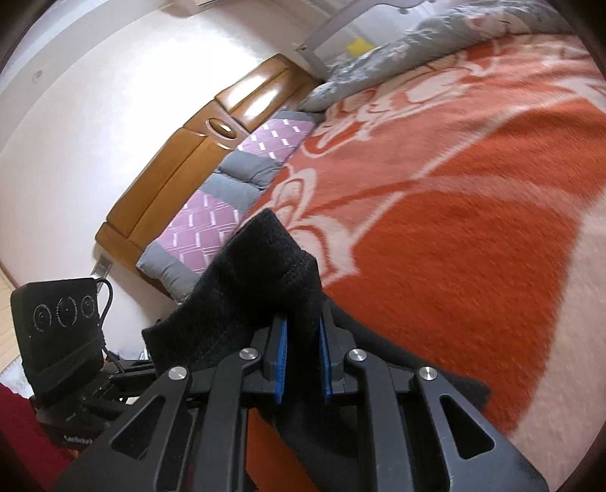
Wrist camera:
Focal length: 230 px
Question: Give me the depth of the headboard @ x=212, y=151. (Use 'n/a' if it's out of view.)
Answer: about 1109 millimeters

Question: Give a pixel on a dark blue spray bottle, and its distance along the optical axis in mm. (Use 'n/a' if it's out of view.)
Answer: n/a

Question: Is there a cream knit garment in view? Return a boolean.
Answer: false

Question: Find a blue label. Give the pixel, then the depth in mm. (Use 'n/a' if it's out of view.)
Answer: n/a

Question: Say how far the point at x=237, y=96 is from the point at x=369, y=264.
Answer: about 1433 millimeters

